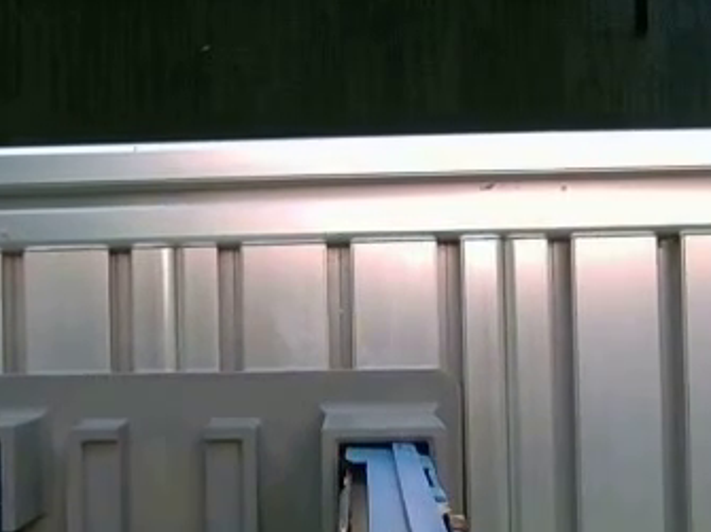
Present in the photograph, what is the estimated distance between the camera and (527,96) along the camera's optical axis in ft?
3.697

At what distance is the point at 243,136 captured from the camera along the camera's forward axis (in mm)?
1130

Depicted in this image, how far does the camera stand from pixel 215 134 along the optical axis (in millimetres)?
1130

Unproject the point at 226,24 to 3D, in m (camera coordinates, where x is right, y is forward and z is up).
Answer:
(-0.174, 1.135, 0.324)

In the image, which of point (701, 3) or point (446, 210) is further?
point (701, 3)

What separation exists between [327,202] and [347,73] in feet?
2.819

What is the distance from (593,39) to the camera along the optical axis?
1.129m

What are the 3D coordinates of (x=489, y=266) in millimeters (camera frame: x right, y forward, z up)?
(48, 304, 0)

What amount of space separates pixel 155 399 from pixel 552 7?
3.229ft

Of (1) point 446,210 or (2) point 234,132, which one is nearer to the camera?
(1) point 446,210

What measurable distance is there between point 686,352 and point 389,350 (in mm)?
107

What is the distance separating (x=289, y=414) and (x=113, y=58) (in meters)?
0.956

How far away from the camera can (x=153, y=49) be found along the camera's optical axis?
44.71 inches

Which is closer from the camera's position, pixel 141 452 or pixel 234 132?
pixel 141 452

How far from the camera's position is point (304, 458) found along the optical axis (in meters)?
0.290

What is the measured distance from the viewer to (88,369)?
0.300 m

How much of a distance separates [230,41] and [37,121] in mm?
282

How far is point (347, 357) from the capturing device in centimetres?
30.2

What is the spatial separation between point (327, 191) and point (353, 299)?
4.0 cm

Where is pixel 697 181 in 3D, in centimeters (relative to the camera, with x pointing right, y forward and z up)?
(12.4, 30.4, 3.1)

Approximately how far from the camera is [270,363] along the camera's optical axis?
0.986 ft
